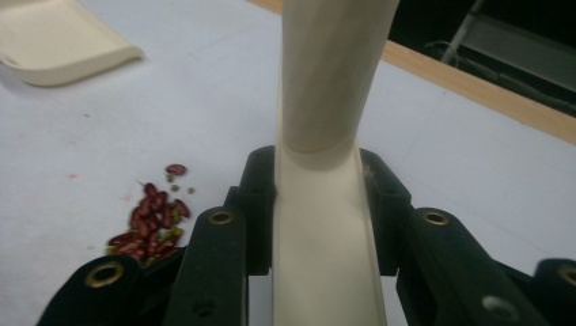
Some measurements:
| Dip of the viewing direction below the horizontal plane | 50° |
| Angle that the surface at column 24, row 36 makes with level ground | 1° |
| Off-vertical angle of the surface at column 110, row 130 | 90° |
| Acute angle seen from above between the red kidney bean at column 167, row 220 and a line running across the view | 76° |
